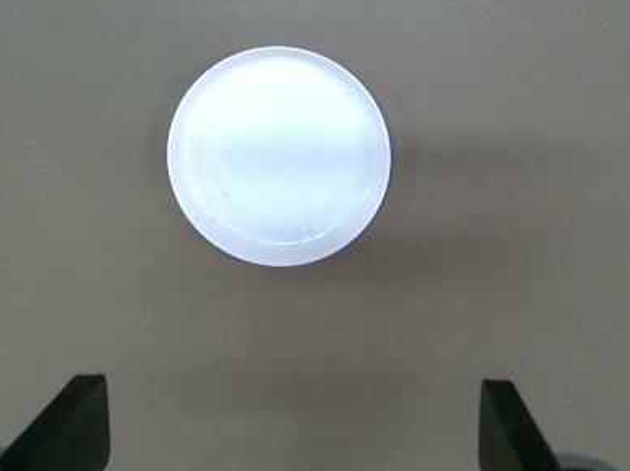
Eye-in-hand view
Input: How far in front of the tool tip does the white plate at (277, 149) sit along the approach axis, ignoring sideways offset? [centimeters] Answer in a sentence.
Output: The axial distance from the jaws to the white plate at (277, 149) is 37.9 centimeters.
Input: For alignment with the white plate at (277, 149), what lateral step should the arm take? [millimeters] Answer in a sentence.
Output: The lateral move that lines the hand up with the white plate at (277, 149) is 40 millimeters to the left.
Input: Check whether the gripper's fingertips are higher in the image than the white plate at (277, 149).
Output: No.
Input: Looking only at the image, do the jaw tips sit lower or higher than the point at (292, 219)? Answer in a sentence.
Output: The jaw tips are lower in the image.
